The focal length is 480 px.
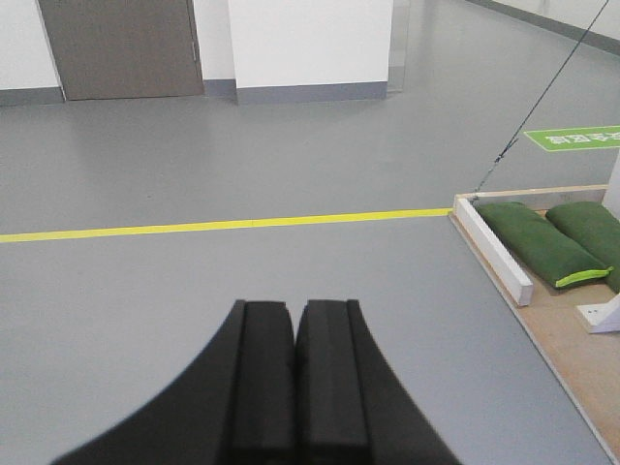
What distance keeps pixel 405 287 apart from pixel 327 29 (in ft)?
6.272

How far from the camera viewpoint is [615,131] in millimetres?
2464

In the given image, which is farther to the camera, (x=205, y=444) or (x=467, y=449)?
(x=467, y=449)

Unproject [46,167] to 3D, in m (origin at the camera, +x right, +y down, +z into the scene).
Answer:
(-1.226, -0.216, 2.367)

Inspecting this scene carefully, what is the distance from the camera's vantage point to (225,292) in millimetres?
1497

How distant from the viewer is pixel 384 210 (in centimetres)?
188.2

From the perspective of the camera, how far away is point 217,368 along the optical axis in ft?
0.330

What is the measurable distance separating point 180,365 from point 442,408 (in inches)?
25.69

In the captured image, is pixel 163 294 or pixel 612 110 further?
pixel 612 110

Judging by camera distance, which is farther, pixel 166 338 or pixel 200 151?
pixel 200 151

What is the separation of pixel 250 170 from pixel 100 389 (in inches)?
49.05

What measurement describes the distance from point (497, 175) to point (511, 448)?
1.342 meters

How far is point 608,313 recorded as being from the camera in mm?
1246

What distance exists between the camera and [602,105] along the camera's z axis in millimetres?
2796

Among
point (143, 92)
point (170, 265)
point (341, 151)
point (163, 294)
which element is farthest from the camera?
point (143, 92)

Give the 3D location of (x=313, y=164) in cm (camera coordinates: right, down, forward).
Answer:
(7.8, -22.4, 227.5)

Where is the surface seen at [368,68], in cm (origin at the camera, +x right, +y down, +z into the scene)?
(44.5, -88.8, 298.5)

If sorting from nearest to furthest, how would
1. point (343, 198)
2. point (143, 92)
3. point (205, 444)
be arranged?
1. point (205, 444)
2. point (343, 198)
3. point (143, 92)

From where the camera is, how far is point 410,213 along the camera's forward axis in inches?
72.84

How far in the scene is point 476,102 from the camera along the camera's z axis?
292.4 cm

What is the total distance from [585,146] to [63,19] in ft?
9.981

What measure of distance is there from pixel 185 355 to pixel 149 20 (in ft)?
7.964

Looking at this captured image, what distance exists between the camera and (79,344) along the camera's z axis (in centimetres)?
133.7
